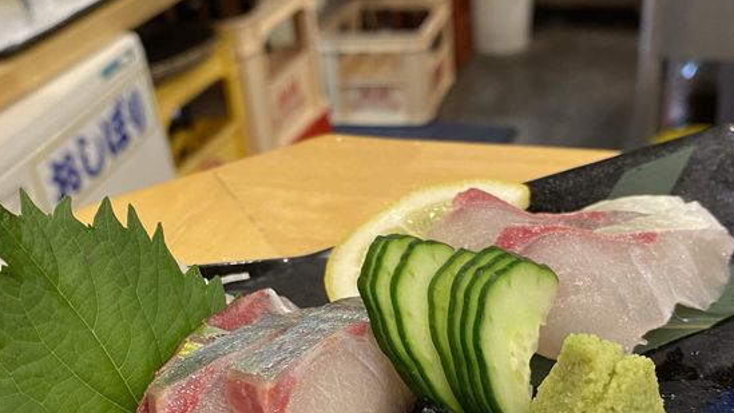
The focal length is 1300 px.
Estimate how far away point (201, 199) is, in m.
0.38
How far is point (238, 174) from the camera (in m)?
0.39
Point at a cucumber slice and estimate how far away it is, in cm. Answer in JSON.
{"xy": [510, 345], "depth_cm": 25.4}
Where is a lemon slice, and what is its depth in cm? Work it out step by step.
Pixel: (405, 225)
Edge pixels: (325, 267), (515, 182)
Apparent span = sqrt((515 - 325)**2 + (267 - 182)**2) = 208 px
True span ~ 5.1 cm
Distance from the camera = focal length * true span / apparent span = 1300 * 5.1 / 208 = 31.9 cm
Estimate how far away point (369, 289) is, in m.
0.26
